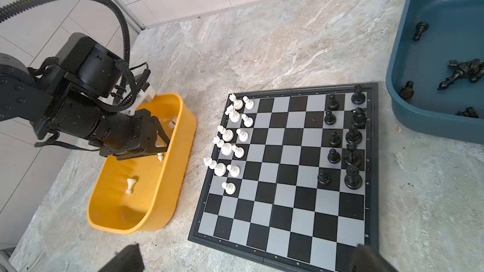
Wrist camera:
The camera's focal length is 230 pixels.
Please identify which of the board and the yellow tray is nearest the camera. board
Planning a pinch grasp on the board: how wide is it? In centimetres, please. 25.1
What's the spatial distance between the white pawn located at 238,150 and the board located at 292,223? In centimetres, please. 13.0
